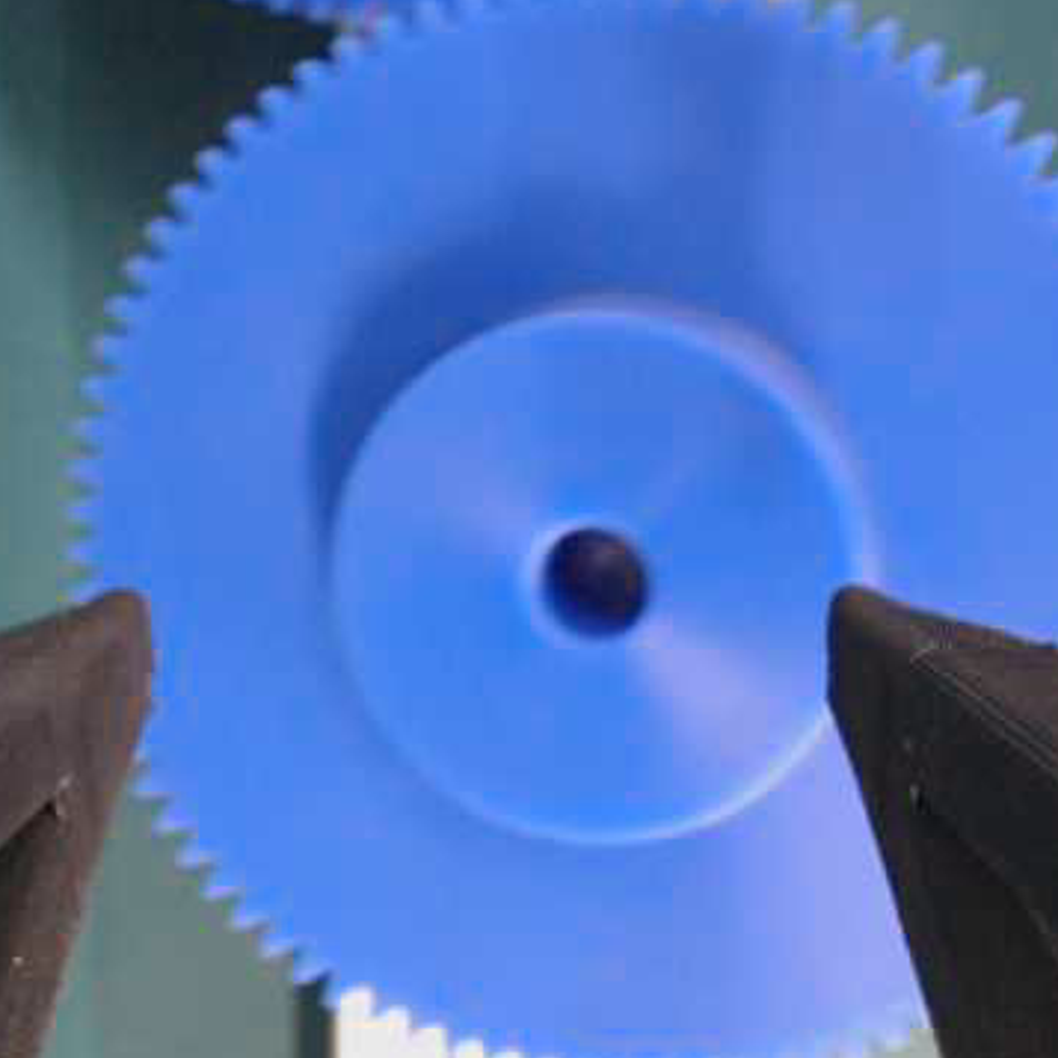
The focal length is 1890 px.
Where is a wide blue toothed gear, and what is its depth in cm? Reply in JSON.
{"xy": [620, 315], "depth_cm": 20.4}
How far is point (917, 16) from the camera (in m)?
0.28
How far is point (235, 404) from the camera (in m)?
0.22
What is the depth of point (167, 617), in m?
0.22
